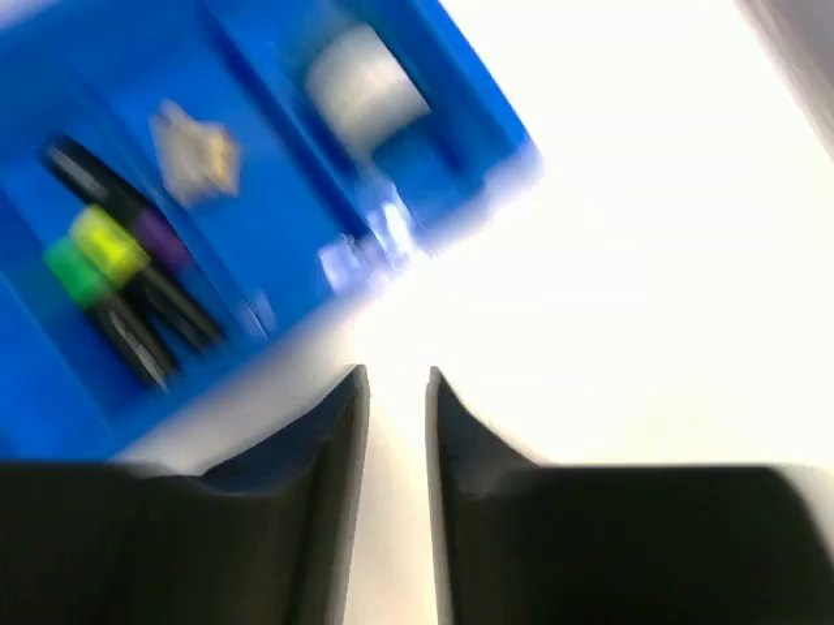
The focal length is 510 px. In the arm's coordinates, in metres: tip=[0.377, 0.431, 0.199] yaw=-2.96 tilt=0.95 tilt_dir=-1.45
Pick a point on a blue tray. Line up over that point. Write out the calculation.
Blue tray: at (87, 65)
Going straight down, the gripper lands at: (384, 361)
Error right in the picture ≈ -0.175 m
Error up in the picture ≈ 0.172 m
Picture right, in the arm's axes = (cos(yaw), sin(yaw)) = (cos(-2.96), sin(-2.96)) = (-0.984, -0.181)
Picture up, in the arm's axes = (-sin(yaw), cos(yaw)) = (0.181, -0.984)
Move = error right * picture right + error up * picture up = -0.175 * (-0.984, -0.181) + 0.172 * (0.181, -0.984) = (0.203, -0.138) m
Goal = tip + move = (0.377, 0.431) + (0.203, -0.138) = (0.580, 0.293) m
Length of the move = sqrt(0.203^2 + (-0.138)^2) = 0.245 m
Already lined up (within 0.02 m)? 0.245 >= 0.02, so no
